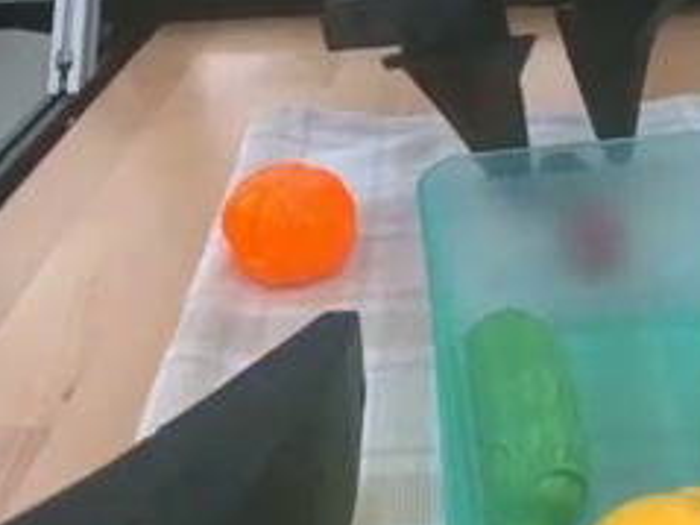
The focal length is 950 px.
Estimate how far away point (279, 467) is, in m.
0.072
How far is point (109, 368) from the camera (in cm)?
35.0
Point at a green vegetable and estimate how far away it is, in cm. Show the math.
Location: (528, 426)
Endpoints: (474, 441), (579, 426)
Apparent size = √((579 − 474)² + (441 − 426)²) = 106 px
Real size ≈ 3.0 cm
Distance = focal length × real size ÷ apparent size = 950 × 3.0 ÷ 106 = 26.9 cm
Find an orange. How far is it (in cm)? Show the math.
Location: (288, 221)
Endpoints: (224, 224), (355, 224)
Apparent size = 355 − 224 = 131 px
Real size ≈ 5.1 cm
Distance = focal length × real size ÷ apparent size = 950 × 5.1 ÷ 131 = 37.0 cm
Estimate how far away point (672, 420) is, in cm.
30.1
